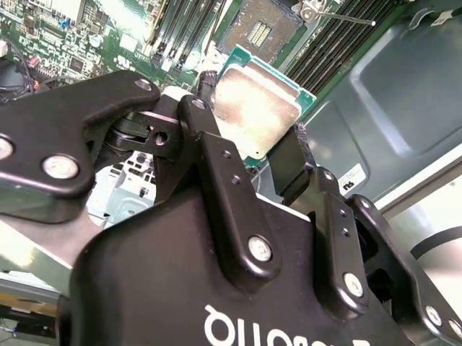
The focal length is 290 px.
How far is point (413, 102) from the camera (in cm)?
19.4
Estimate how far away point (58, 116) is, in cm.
7.2
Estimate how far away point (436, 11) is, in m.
0.206
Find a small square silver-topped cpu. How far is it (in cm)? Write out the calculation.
Location: (256, 108)
Edge pixels: (217, 82), (286, 130)
Size in pixels = √((286 − 217)² + (130 − 82)²) = 84 px
True size ≈ 4.3 cm
Distance = focal length × true size / size in pixels = 290 × 4.3 / 84 = 14.8 cm
